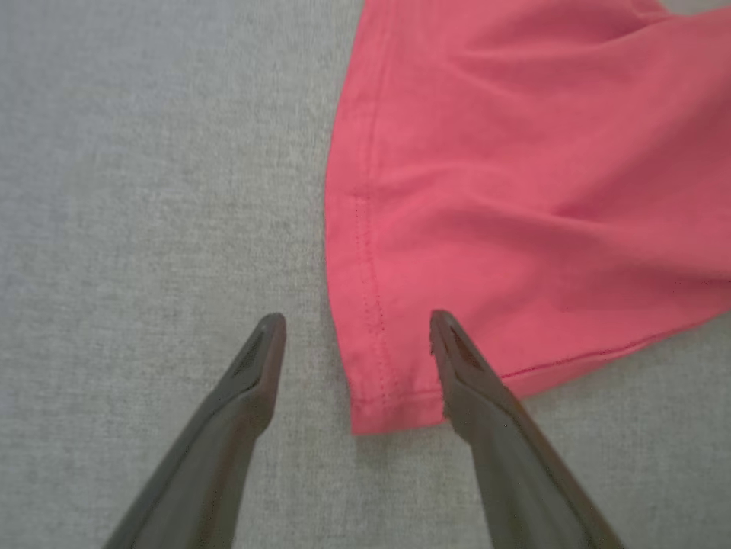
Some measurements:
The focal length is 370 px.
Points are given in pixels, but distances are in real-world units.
How much distance lies between point (673, 272) and point (332, 152), point to point? Tell me briefly. Answer: It comes to 5.6in.
How much distance lies between point (457, 178) and point (261, 496), point to point? Tell me briefly. Answer: It comes to 5.3in.
How much distance lies between point (477, 170) and point (33, 462), point to point? Tell me briefly. Answer: It comes to 7.4in.
When you look at this photo, can you tell me which of the two, point (261, 496) or point (332, 152), is positioned farther away from the camera that took it? Tell me briefly. Answer: Point (332, 152).
If I'm looking through this camera, how far away is point (385, 226)? Tell me briefly. Answer: I'd say 5.7in.
Of point (33, 462) and point (477, 170), which lies nearer to the camera? Tell me briefly. Answer: point (33, 462)
Camera-to-point (457, 178) range? Tell me briefly. Answer: Point (457, 178) sits about 5.9in away.
